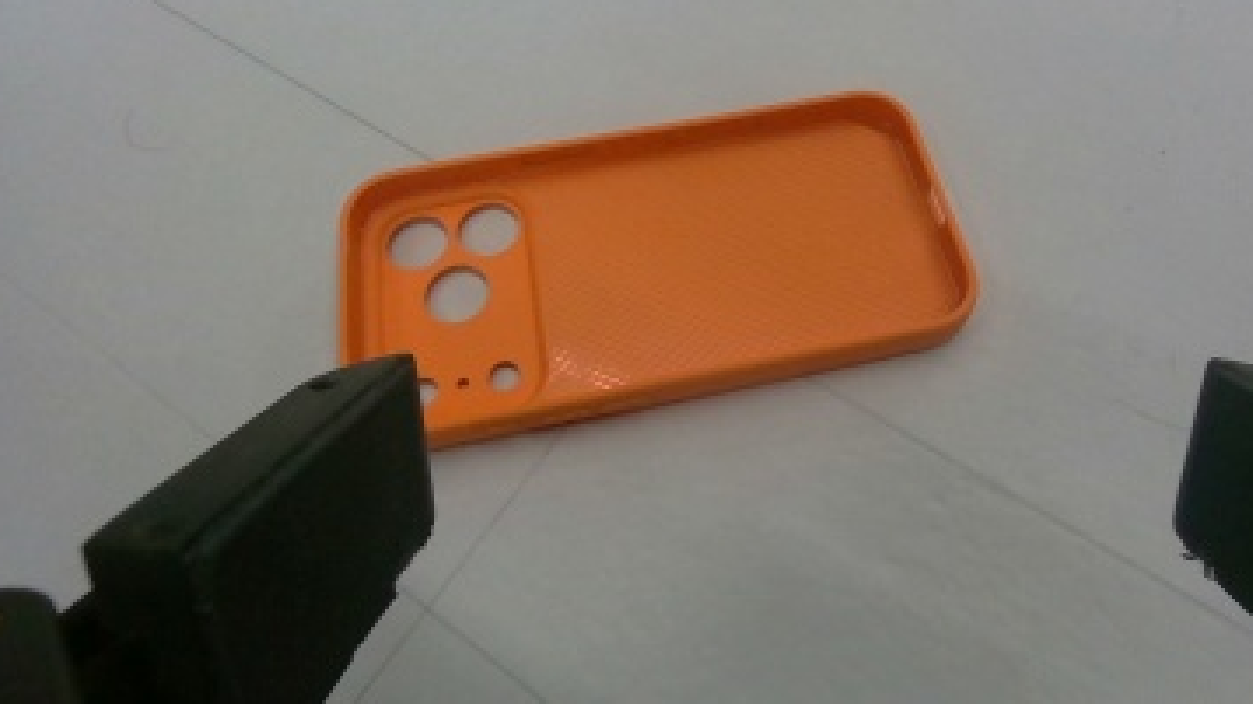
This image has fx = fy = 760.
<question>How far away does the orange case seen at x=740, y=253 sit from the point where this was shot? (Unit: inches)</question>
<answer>8.0 in.</answer>
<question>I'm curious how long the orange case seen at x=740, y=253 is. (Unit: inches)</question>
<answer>About 6.3 in, I think.</answer>
